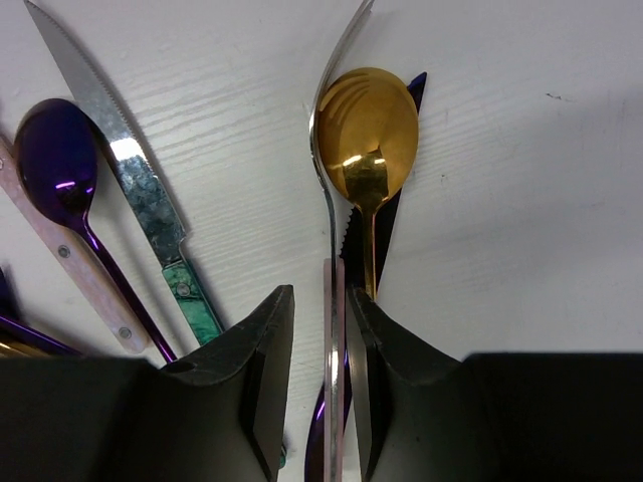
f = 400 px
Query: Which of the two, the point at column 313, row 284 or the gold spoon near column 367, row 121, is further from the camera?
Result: point at column 313, row 284
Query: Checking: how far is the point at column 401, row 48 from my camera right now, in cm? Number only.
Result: 15.4
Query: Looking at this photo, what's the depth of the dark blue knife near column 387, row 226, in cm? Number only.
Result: 16.9
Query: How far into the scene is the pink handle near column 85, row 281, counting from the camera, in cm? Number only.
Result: 17.9
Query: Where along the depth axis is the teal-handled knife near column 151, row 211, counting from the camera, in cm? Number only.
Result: 17.1
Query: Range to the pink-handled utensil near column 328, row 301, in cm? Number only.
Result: 17.8
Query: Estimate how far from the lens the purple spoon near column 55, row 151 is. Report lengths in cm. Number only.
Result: 16.0
